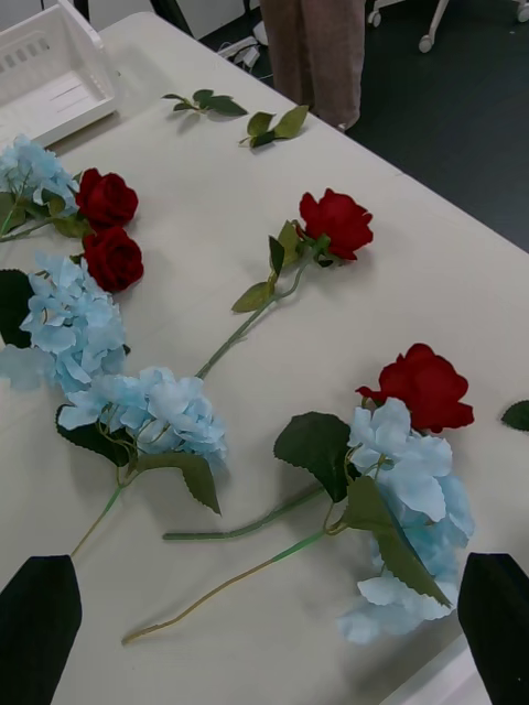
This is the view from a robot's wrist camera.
* **pixel x=467, y=56 vs the red rose located at x=425, y=387 farther:** pixel x=467, y=56
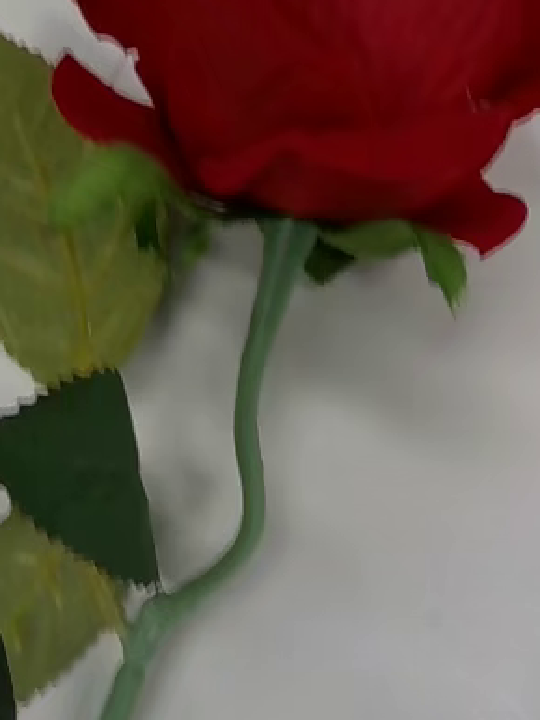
* **the deep-red rose located at x=334, y=17 vs pixel x=447, y=510 farther:** pixel x=447, y=510
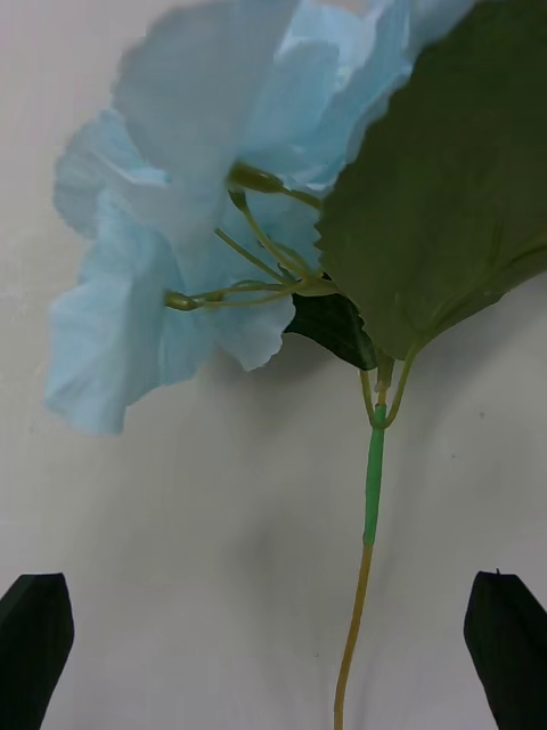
* **pixel x=182, y=416 vs pixel x=56, y=362 farther:** pixel x=182, y=416
